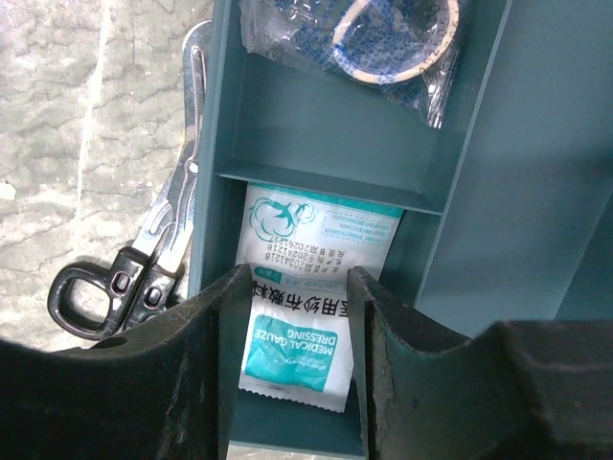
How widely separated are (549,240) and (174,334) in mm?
144

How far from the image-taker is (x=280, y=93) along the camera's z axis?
0.130 metres

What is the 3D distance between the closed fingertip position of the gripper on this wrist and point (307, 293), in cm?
1.0

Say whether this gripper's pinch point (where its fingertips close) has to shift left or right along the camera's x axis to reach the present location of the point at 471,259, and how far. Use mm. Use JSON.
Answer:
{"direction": "right", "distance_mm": 67}

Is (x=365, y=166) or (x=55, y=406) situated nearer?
(x=55, y=406)

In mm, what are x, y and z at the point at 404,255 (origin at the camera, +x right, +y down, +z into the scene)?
(35, 11, 145)

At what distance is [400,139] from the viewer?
0.136 m

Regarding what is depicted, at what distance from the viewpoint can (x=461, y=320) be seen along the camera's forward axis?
16.2cm

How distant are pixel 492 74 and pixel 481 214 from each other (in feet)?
0.167

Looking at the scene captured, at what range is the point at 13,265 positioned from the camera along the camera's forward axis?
0.152 metres

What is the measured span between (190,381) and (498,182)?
0.411 feet

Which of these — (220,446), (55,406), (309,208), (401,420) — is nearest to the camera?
(55,406)

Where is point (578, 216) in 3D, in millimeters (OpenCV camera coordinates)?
(104, -4, 147)

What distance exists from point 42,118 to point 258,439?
0.482ft

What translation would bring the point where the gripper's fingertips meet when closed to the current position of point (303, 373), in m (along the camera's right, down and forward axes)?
(-0.002, 0.047, 0.014)

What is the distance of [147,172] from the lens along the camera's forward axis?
0.461 ft

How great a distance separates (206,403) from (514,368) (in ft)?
0.259

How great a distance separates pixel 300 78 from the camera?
0.129m

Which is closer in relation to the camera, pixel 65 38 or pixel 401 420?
pixel 401 420

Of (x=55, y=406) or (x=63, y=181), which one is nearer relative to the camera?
(x=55, y=406)

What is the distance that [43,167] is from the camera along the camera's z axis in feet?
0.457

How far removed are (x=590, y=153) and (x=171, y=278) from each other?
16.8 cm

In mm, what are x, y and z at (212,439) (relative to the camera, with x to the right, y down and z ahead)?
(-26, 55, 97)

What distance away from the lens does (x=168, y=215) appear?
0.146m

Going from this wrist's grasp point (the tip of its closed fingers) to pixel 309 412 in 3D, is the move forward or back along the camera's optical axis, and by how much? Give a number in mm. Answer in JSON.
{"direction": "forward", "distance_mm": 19}

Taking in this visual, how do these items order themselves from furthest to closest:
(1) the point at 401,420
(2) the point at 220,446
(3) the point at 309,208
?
1. (3) the point at 309,208
2. (2) the point at 220,446
3. (1) the point at 401,420

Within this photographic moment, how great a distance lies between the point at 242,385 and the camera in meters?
0.168
